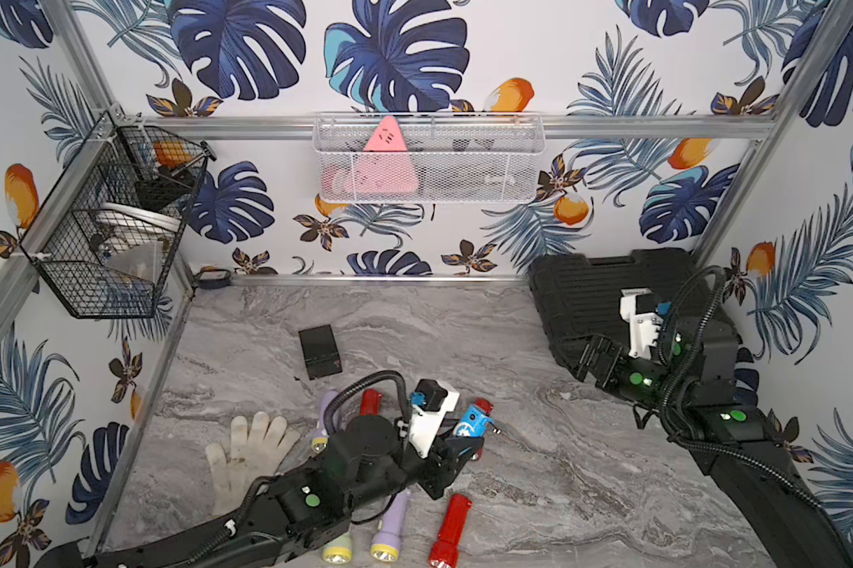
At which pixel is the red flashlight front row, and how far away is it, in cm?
(443, 555), 81.3 cm
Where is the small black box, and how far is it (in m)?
(318, 345), 1.074 m
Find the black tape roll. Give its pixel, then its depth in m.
(208, 277), 1.247 m
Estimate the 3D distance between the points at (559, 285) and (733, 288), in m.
0.360
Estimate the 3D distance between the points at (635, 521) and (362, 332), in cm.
64.0
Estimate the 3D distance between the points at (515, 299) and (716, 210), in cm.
45.6
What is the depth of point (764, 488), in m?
0.501
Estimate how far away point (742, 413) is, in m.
0.568
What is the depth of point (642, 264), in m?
1.183
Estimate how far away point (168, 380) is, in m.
1.073
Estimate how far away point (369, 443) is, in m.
0.556
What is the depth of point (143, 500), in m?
0.911
